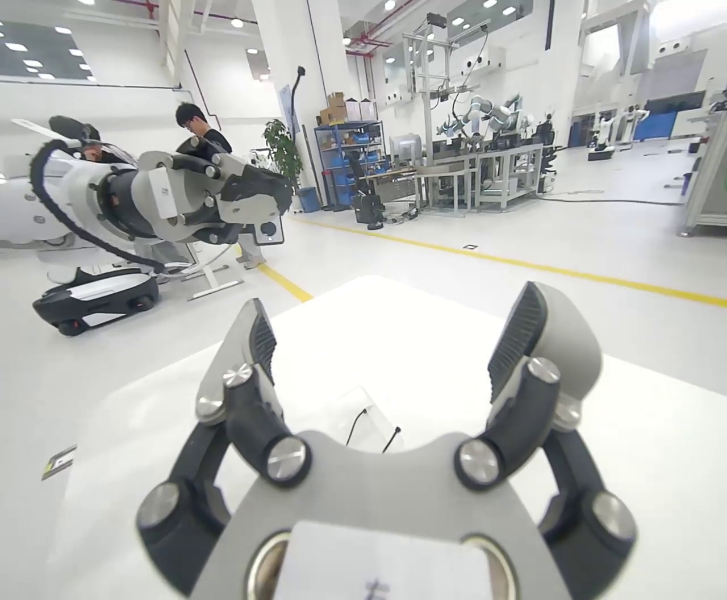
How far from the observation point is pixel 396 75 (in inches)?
223.87

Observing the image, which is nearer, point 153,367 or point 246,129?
point 153,367

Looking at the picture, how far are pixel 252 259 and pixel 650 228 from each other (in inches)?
161.36

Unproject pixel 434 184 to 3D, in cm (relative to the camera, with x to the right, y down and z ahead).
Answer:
(82.3, -163.2, 427.1)

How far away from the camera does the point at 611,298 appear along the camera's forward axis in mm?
1575

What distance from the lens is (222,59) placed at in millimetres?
5281

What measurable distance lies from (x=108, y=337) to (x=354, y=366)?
2.578 m

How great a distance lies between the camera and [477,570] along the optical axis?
4.1cm

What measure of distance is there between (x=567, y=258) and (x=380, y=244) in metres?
1.919

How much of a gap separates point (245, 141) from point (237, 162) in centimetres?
714.9

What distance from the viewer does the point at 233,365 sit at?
0.268ft

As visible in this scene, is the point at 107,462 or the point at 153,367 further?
the point at 153,367

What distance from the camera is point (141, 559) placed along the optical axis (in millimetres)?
225

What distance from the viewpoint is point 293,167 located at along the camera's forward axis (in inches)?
199.85

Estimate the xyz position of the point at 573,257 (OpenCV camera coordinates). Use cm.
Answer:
(159.8, -20.1, 214.0)

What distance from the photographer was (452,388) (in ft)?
1.163

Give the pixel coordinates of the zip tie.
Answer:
[356, 426]

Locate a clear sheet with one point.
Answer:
[364,405]

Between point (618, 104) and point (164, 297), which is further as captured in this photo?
point (618, 104)
